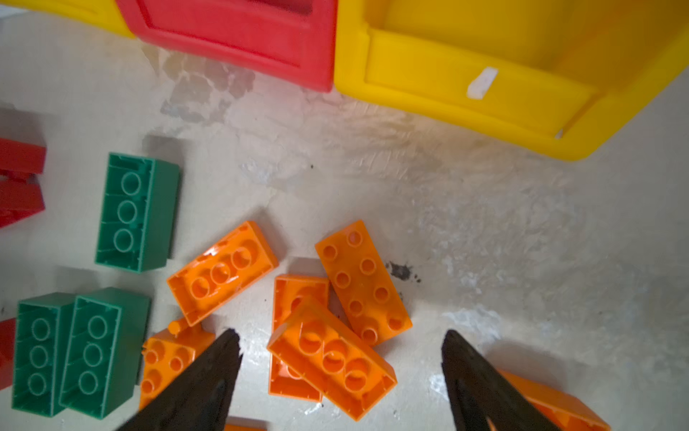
1. If the end effector wanted to touch the green brick @ (142, 180), how should it shift along each of its own axes?
left 5 inches, up 2 inches, forward 3 inches
2. how to center the jaws on the red bin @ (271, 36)? left or right, up or down, how much
left 1 inch, up 4 inches
3. What's the distance between the gripper's fingertips and the orange brick @ (355, 267)?
2 inches
